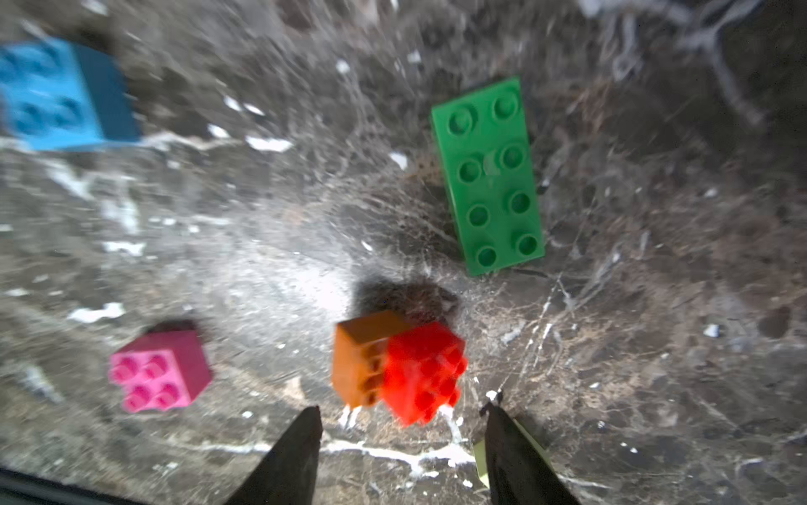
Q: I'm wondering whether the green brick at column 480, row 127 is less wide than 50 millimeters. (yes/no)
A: yes
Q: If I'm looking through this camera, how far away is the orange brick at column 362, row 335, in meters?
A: around 0.121 meters
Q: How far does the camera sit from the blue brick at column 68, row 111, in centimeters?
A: around 10.6 centimeters
